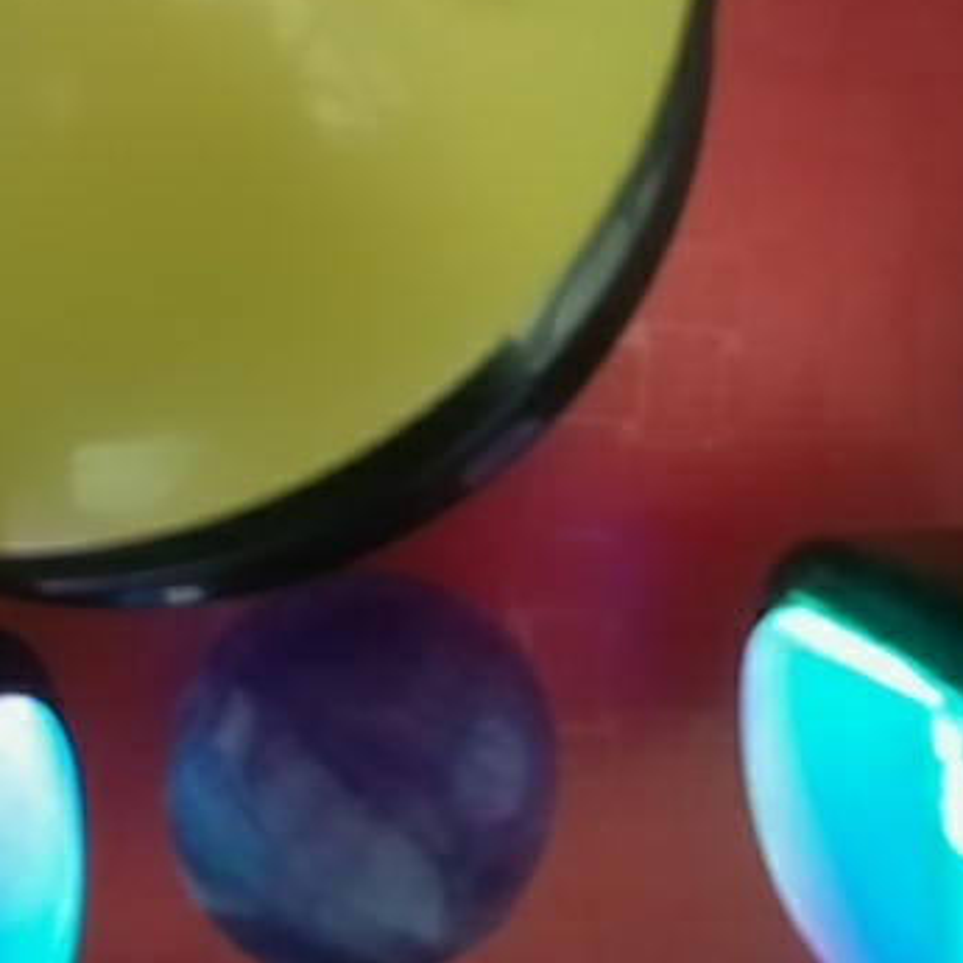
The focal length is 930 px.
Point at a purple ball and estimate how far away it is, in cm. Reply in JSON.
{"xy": [361, 780], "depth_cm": 5.2}
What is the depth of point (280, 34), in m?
0.041
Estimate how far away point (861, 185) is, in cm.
7.9
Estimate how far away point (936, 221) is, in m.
0.080
